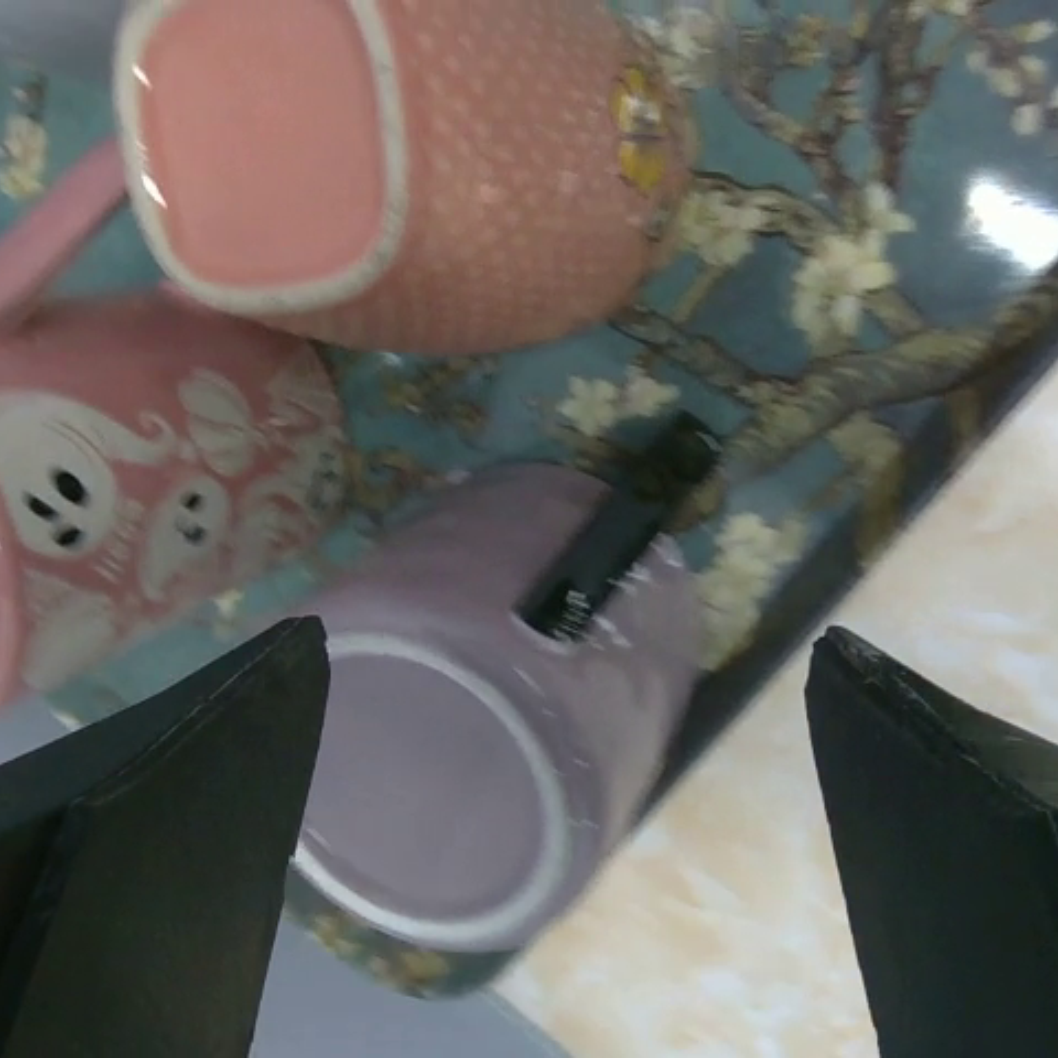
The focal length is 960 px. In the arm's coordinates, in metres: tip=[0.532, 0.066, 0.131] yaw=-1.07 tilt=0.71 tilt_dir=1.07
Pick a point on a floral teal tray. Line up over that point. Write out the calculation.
Floral teal tray: at (865, 133)
Going straight down, the gripper lands at: (646, 574)
Offset right in the image: about 0.026 m
Offset up in the image: about 0.085 m
Image right, in the arm's axes = (cos(yaw), sin(yaw)) = (cos(-1.07), sin(-1.07)) = (0.480, -0.877)
Image up, in the arm's axes = (-sin(yaw), cos(yaw)) = (0.877, 0.480)
Move = offset right * image right + offset up * image up = 0.026 * (0.480, -0.877) + 0.085 * (0.877, 0.480) = (0.087, 0.018) m
Goal = tip + move = (0.532, 0.066) + (0.087, 0.018) = (0.619, 0.084) m
Length of the move = sqrt(0.087^2 + 0.018^2) = 0.089 m
Lined up before moving (within 0.02 m)? 0.089 >= 0.02, so no
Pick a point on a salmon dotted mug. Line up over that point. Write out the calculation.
Salmon dotted mug: at (468, 177)
Going straight down, the gripper lands at: (646, 574)
Offset right in the image: about -0.017 m
Offset up in the image: about 0.071 m
Image right, in the arm's axes = (cos(yaw), sin(yaw)) = (cos(-1.07), sin(-1.07)) = (0.480, -0.877)
Image up, in the arm's axes = (-sin(yaw), cos(yaw)) = (0.877, 0.480)
Move = offset right * image right + offset up * image up = -0.017 * (0.480, -0.877) + 0.071 * (0.877, 0.480) = (0.054, 0.049) m
Goal = tip + move = (0.532, 0.066) + (0.054, 0.049) = (0.586, 0.115) m
Length of the move = sqrt(0.054^2 + 0.049^2) = 0.073 m
Lined up before moving (within 0.02 m)? 0.073 >= 0.02, so no
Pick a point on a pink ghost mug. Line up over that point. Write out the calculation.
Pink ghost mug: at (49, 519)
Going straight down, the gripper lands at: (646, 574)
Offset right in the image: about -0.101 m
Offset up in the image: about 0.011 m
Image right, in the arm's axes = (cos(yaw), sin(yaw)) = (cos(-1.07), sin(-1.07)) = (0.480, -0.877)
Image up, in the arm's axes = (-sin(yaw), cos(yaw)) = (0.877, 0.480)
Move = offset right * image right + offset up * image up = -0.101 * (0.480, -0.877) + 0.011 * (0.877, 0.480) = (-0.039, 0.094) m
Goal = tip + move = (0.532, 0.066) + (-0.039, 0.094) = (0.493, 0.160) m
Length of the move = sqrt((-0.039)^2 + 0.094^2) = 0.102 m
Lined up before moving (within 0.02 m)? 0.102 >= 0.02, so no
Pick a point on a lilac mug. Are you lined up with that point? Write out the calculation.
Lilac mug: at (490, 706)
Going straight down, the gripper lands at: (646, 574)
Offset right in the image: about -0.018 m
Offset up in the image: about -0.019 m
Image right, in the arm's axes = (cos(yaw), sin(yaw)) = (cos(-1.07), sin(-1.07)) = (0.480, -0.877)
Image up, in the arm's axes = (-sin(yaw), cos(yaw)) = (0.877, 0.480)
Move = offset right * image right + offset up * image up = -0.018 * (0.480, -0.877) + (-0.019) * (0.877, 0.480) = (-0.025, 0.007) m
Goal = tip + move = (0.532, 0.066) + (-0.025, 0.007) = (0.507, 0.073) m
Length of the move = sqrt((-0.025)^2 + 0.007^2) = 0.026 m
Lined up (within 0.02 m)? 0.026 >= 0.02, so no
